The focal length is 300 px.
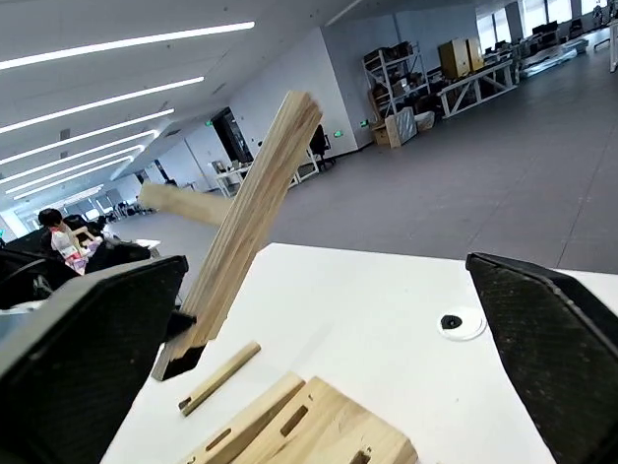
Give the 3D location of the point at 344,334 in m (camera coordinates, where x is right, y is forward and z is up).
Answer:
(0.052, 0.418, -0.146)

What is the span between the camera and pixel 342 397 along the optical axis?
291 millimetres

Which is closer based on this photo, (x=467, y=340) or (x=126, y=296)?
(x=126, y=296)

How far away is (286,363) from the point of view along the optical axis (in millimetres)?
413

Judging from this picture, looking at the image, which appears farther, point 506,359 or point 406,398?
point 406,398

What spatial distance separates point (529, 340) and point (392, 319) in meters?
0.361

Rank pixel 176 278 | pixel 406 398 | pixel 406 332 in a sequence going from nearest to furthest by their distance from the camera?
pixel 176 278
pixel 406 398
pixel 406 332

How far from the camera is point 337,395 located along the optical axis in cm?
29.6

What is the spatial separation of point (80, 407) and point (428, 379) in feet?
1.040

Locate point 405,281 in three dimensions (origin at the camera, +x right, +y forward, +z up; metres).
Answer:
(0.157, 0.474, -0.080)

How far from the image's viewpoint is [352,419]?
267mm

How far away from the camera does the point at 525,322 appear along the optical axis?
67 millimetres

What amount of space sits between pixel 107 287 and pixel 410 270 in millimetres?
480

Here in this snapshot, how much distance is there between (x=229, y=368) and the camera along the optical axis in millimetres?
432

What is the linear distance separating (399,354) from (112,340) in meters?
0.341

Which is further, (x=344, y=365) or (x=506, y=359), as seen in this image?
(x=344, y=365)

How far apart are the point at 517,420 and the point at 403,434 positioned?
96mm

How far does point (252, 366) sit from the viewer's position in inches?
17.19

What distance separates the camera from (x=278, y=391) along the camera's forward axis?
335mm

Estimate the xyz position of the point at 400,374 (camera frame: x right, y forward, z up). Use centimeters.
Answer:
(10.1, 32.2, -15.9)

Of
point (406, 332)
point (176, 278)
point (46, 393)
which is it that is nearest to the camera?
point (46, 393)

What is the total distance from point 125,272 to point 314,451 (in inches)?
10.32

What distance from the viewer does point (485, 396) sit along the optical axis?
26.3 cm
